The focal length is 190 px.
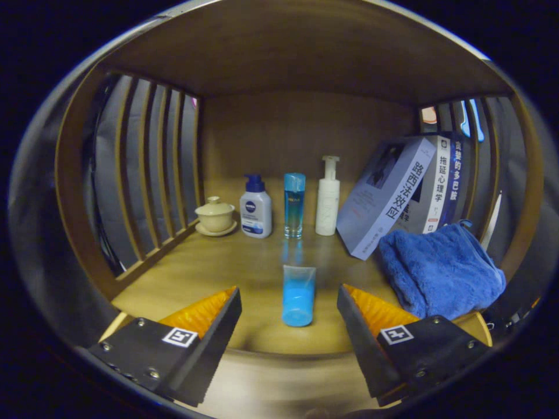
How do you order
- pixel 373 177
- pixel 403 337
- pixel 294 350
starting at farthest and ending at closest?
pixel 373 177 → pixel 294 350 → pixel 403 337

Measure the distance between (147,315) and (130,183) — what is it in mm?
448

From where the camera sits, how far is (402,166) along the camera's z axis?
251 mm

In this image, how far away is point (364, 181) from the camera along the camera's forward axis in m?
0.373

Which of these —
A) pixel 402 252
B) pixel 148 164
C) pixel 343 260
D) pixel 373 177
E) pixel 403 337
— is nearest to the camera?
pixel 403 337

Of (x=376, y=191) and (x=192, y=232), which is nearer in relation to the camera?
(x=376, y=191)

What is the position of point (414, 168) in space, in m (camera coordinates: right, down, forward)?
(0.201, -0.074, 0.229)

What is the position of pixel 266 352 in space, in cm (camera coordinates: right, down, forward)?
(-1.5, 14.9, 12.6)

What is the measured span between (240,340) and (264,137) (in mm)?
415

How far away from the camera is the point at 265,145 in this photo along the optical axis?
0.400 meters

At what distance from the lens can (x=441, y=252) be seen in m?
0.177

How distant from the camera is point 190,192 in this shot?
40.1cm

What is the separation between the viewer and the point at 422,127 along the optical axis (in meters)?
0.319

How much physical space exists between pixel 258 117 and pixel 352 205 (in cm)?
30.0

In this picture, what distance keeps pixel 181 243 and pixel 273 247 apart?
184 mm

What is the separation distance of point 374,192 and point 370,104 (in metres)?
0.256

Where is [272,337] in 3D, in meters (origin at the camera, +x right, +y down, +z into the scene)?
(-0.010, 0.142, 0.146)

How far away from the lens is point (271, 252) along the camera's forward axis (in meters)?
0.317

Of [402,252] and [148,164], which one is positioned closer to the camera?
[402,252]

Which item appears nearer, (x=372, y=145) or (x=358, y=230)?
(x=358, y=230)

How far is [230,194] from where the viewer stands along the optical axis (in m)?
0.441

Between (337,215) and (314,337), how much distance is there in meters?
0.325

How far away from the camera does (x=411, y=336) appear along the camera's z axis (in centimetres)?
5.0
